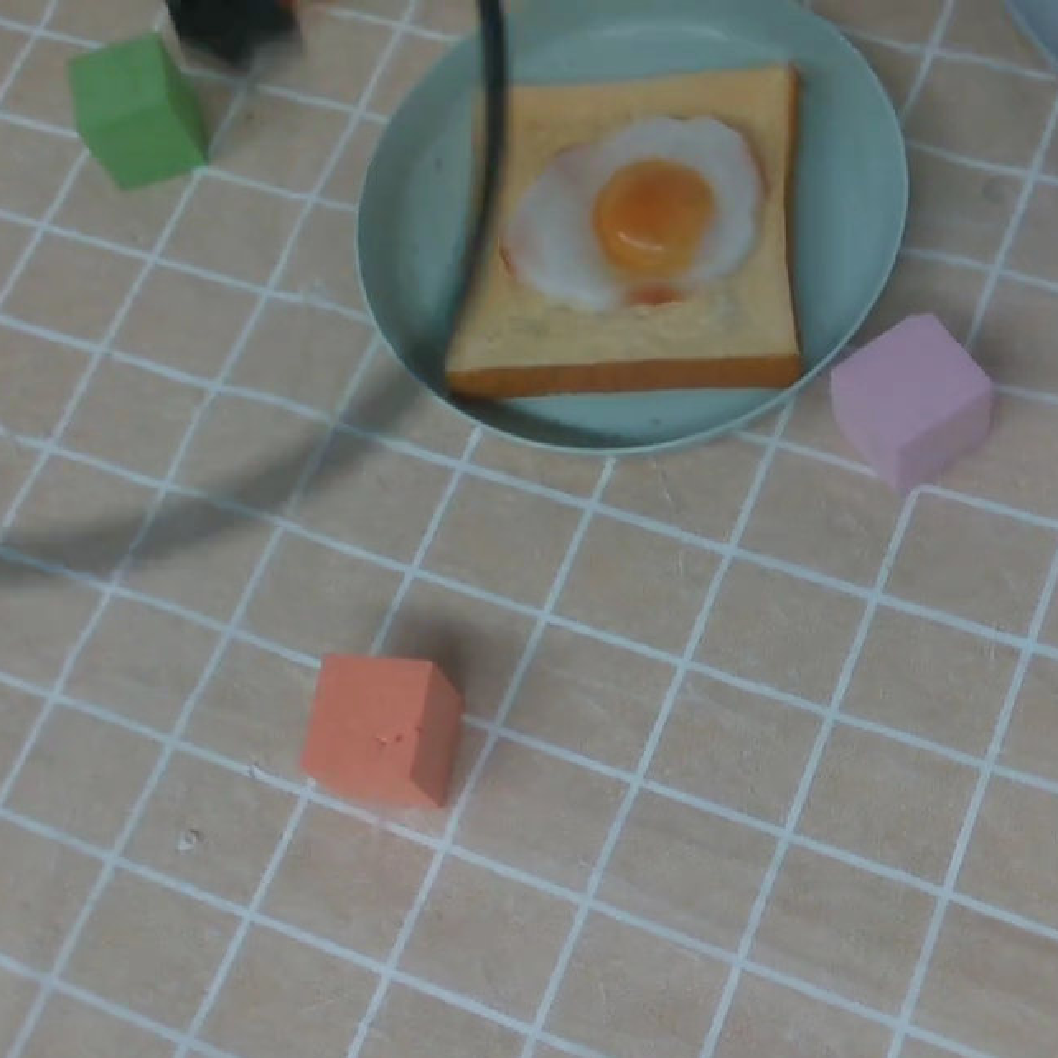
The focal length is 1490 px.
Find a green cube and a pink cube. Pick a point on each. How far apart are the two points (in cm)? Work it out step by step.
Green cube: at (137, 104), depth ~ 52.5 cm
Pink cube: at (913, 393), depth ~ 44.3 cm
Difference across the image ~ 28.0 cm
Depth difference = 52.5 - 44.3 = 8.2 cm
Straight-line distance = sqrt(difference across the image**2 + depth difference**2) = sqrt(28.0**2 + 8.2**2) = 29.2 cm
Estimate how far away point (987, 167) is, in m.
0.503
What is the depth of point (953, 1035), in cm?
41.4
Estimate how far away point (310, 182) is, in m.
0.546
